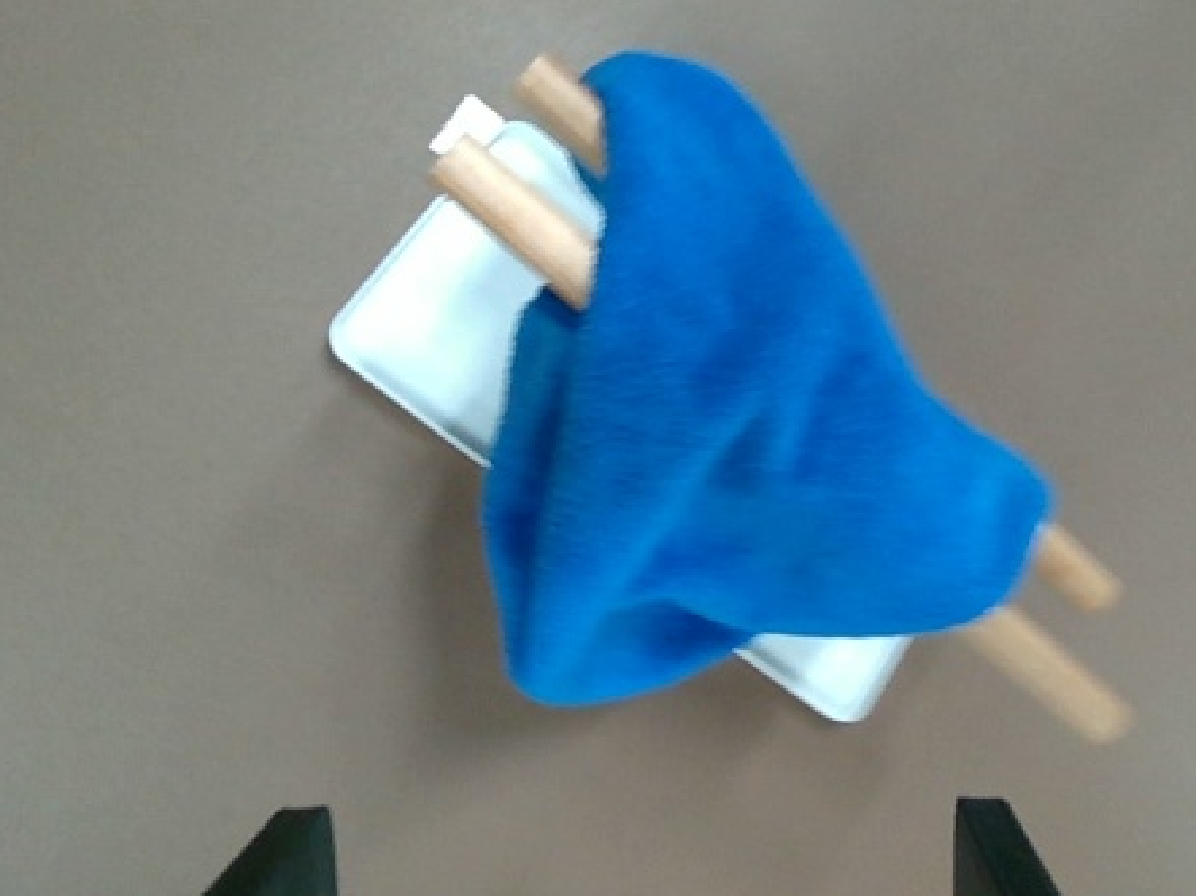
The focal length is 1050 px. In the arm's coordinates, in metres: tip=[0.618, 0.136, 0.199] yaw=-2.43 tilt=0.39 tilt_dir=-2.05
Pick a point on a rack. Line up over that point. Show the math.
Rack: pixel (425, 322)
Going straight down, the gripper lands at: (519, 694)
Error right in the image ~ -0.015 m
Error up in the image ~ 0.110 m
Image right, in the arm's axes = (cos(yaw), sin(yaw)) = (cos(-2.43), sin(-2.43)) = (-0.757, -0.653)
Image up, in the arm's axes = (-sin(yaw), cos(yaw)) = (0.653, -0.757)
Move = error right * image right + error up * image up = -0.015 * (-0.757, -0.653) + 0.110 * (0.653, -0.757) = (0.083, -0.073) m
Target = tip + move = (0.618, 0.136) + (0.083, -0.073) = (0.701, 0.063) m
Distance to move = sqrt(0.083**2 + (-0.073)**2) = 0.111 m
Lined up already (within 0.02 m)? 0.111 >= 0.02, so no
